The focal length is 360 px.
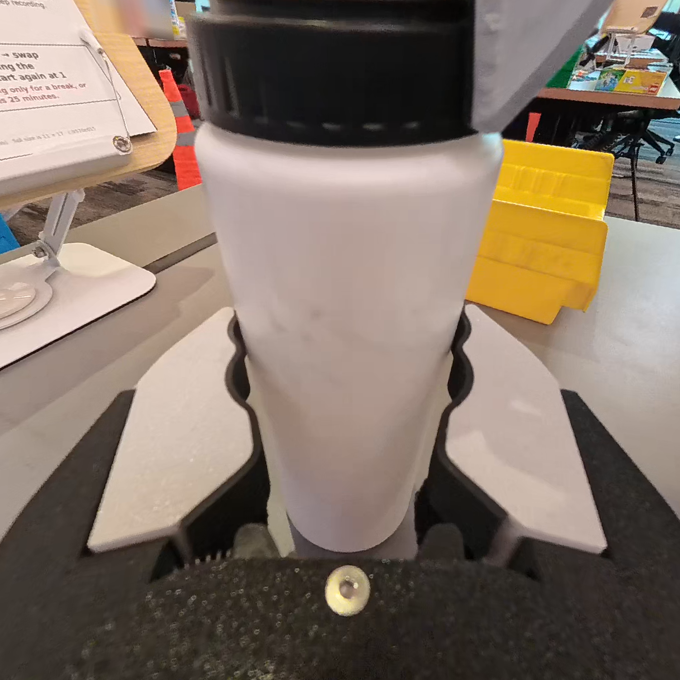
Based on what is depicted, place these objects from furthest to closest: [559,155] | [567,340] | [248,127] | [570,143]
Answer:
[570,143] → [559,155] → [567,340] → [248,127]

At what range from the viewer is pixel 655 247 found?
1.425 feet

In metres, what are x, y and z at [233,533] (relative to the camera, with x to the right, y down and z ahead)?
(-0.020, 0.037, 0.071)

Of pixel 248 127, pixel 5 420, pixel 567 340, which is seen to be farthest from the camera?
pixel 567 340

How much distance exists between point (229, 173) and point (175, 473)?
0.190 feet

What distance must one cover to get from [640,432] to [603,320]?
0.128 metres

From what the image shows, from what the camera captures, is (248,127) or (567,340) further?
(567,340)

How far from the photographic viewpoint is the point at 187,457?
0.073 metres

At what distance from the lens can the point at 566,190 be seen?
41.0cm

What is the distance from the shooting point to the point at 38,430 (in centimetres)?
24.3

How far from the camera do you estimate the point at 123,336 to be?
0.313 meters

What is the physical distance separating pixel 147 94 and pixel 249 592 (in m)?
0.388

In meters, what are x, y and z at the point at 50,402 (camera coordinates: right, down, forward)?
(-0.198, 0.043, 0.260)

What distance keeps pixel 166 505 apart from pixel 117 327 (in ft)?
1.001

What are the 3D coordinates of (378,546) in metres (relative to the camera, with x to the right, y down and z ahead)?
(0.020, 0.105, 0.185)

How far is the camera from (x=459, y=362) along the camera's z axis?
98 millimetres

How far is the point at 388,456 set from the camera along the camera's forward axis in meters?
0.125

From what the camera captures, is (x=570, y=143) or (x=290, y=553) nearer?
(x=290, y=553)

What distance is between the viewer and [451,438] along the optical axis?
0.245 ft

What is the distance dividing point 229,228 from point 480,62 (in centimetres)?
5.7

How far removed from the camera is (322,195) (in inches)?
2.54

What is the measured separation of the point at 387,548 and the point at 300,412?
0.118m
